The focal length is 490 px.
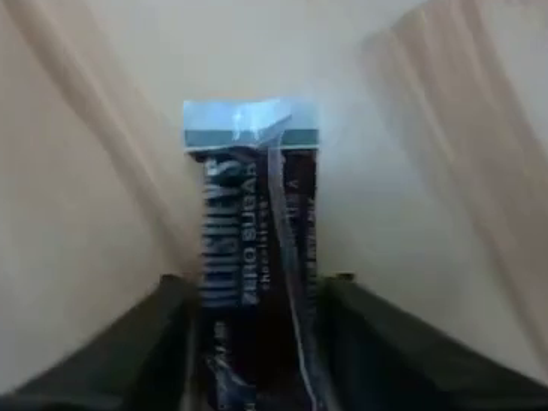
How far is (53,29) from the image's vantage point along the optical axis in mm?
95

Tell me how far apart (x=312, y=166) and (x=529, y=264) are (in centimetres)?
4.7

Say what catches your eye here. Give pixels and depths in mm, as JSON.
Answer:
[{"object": "dark brown bar", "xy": [256, 273], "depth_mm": 88}]

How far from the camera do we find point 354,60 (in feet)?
0.32

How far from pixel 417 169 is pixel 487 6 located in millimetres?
34

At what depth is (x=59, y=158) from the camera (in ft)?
0.31

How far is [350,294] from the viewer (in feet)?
0.31

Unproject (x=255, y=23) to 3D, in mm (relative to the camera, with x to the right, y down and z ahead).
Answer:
(-4, -36, 97)

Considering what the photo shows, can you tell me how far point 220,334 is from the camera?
0.287 ft

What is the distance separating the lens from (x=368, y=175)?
0.324ft

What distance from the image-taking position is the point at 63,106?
0.310ft

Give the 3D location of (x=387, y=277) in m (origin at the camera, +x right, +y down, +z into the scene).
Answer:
(0.022, 0.014, 0.099)

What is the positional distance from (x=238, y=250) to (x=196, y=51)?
0.04 meters

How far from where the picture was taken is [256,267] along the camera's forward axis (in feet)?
0.29

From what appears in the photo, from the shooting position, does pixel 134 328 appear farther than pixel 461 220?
No

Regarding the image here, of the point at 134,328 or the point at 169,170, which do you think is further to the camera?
the point at 169,170

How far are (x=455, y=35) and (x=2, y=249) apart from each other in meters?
0.10
